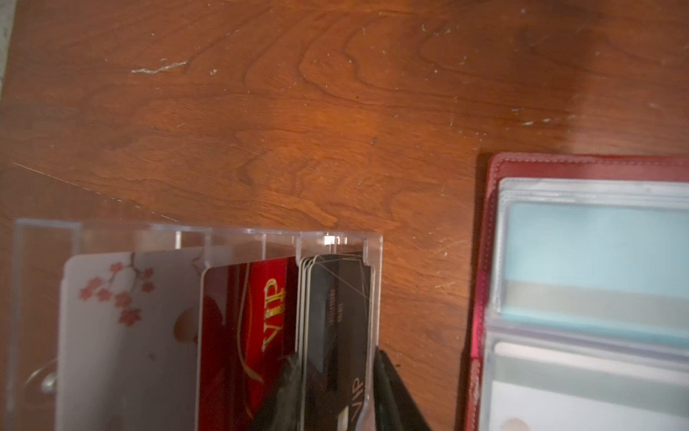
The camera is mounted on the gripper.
Input: Give the depth of the card holder at column 531, row 266 relative to the camera.
[1] 47.5 cm [2] 23.5 cm [3] 11.6 cm [4] 95.9 cm
Output: 3
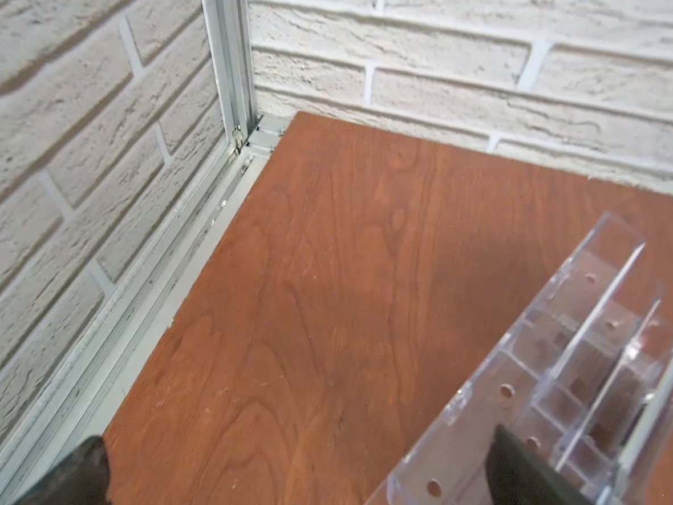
Input: Give the depth of the spot at column 645, row 142 relative to the camera.
[1] 8.9 cm [2] 23.8 cm [3] 14.5 cm [4] 38.9 cm
Output: 4
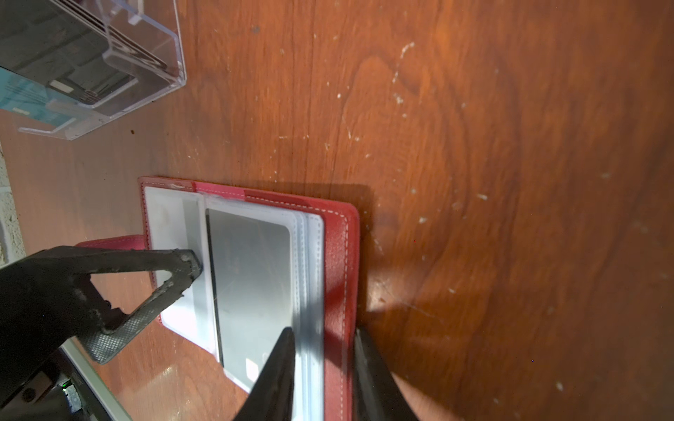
Input: Give the depth of the spot at column 96, row 90 relative to the camera.
[1] 3.8 cm [2] 2.0 cm [3] 14.0 cm [4] 7.3 cm
Output: 3
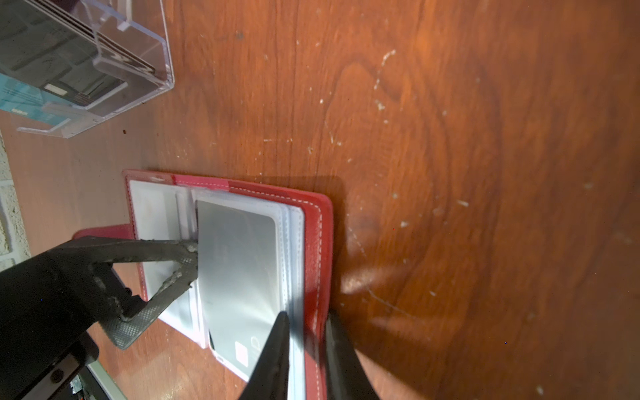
Input: Give the depth of the dark grey credit card at column 238, row 263 relative to the camera.
[1] 10.5 cm [2] 22.1 cm
Output: 1
